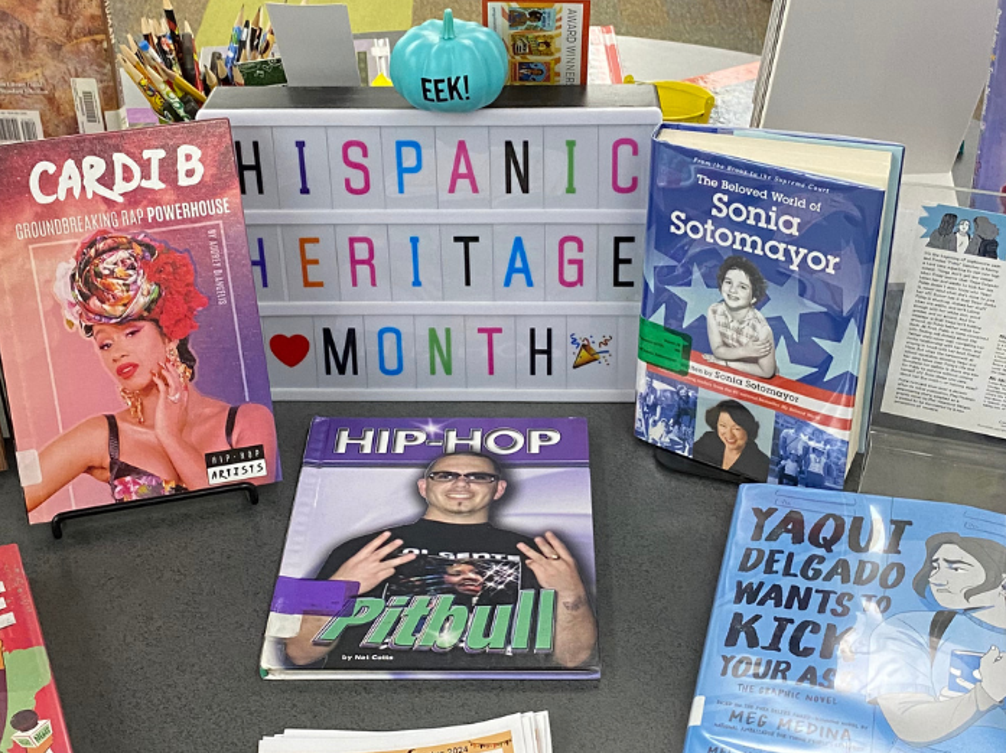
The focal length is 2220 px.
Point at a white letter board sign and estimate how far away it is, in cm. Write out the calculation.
Position in the image: (446, 241)
Endpoints: (243, 219), (643, 257)
Size in the image = √((643 - 243)² + (257 - 219)²) = 402 px
Physical size ≈ 27.3 cm
Distance = focal length × physical size / size in the image = 2220 × 27.3 / 402 = 150.8 cm
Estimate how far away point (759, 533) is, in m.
1.410
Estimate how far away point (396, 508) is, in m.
1.464
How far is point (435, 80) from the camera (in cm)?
144.2
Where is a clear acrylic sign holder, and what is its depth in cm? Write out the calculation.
Position in the image: (970, 450)
Endpoints: (963, 189), (989, 509)
Size in the image = √((989 - 963)² + (509 - 189)²) = 321 px
Physical size ≈ 21.1 cm
Distance = focal length × physical size / size in the image = 2220 × 21.1 / 321 = 145.9 cm
